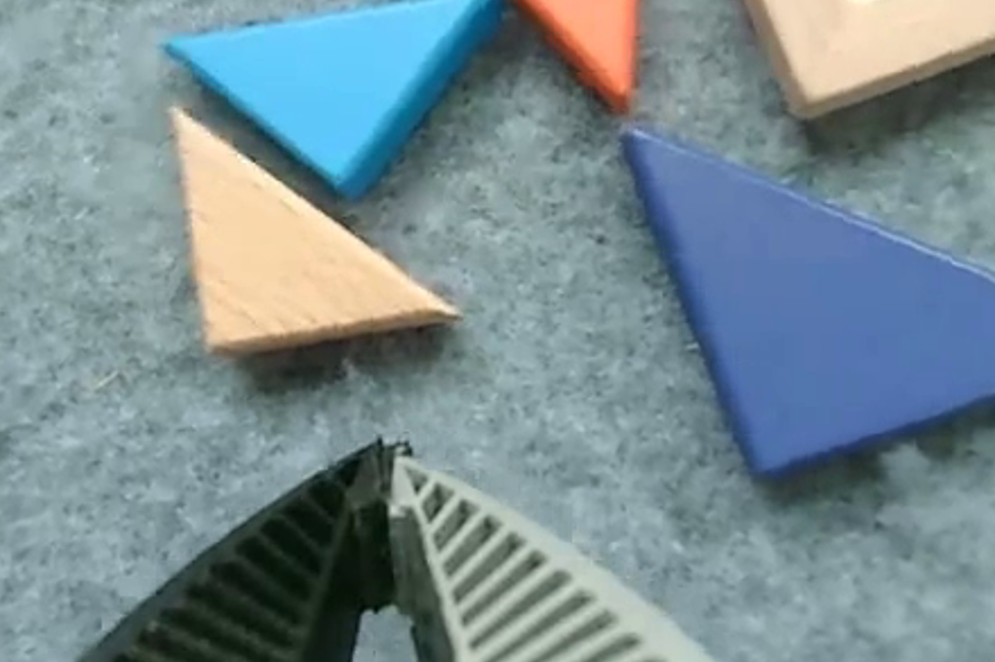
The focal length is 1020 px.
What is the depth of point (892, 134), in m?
0.134
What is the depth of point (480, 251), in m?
0.141
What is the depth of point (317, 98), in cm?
13.7
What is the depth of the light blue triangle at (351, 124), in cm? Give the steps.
Physical span ~ 2.4 cm
Edges: (333, 15), (363, 193)
Span in the image = sqrt((363 - 333)**2 + (193 - 15)**2) = 181 px
Distance = focal length * physical span / span in the image = 1020 * 2.4 / 181 = 13.5 cm
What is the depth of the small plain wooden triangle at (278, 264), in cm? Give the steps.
Physical span ~ 2.3 cm
Edges: (218, 348), (317, 211)
Span in the image = sqrt((317 - 218)**2 + (348 - 211)**2) = 169 px
Distance = focal length * physical span / span in the image = 1020 * 2.3 / 169 = 13.9 cm
